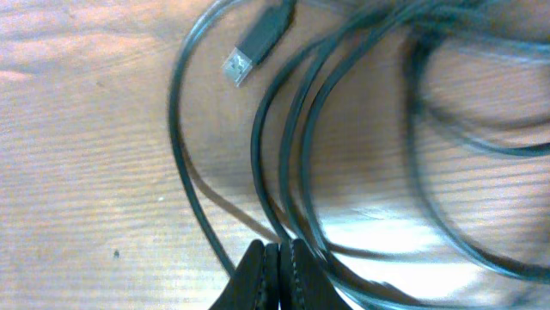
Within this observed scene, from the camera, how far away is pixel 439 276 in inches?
4.90

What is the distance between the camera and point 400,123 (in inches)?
4.88

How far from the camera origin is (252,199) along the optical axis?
0.14 meters

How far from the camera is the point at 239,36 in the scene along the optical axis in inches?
5.35

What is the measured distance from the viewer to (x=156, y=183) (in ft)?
0.49

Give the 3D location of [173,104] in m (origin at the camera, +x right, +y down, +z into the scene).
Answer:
(-0.054, -0.026, 0.145)

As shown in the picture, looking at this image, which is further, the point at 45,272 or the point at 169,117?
the point at 45,272

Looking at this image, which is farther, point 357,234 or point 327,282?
point 357,234

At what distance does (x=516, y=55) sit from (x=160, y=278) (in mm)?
200

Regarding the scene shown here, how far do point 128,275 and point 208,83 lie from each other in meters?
0.12

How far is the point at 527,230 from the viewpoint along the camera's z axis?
0.12 m

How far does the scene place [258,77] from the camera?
0.14 meters

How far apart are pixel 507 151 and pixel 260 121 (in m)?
0.11

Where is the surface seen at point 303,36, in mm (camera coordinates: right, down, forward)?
(12, -55, 130)

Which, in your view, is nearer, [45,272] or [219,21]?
[219,21]

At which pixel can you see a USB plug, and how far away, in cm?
(253, 46), 13.1 cm

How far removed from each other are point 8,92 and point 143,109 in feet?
0.30

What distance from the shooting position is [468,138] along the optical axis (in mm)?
119
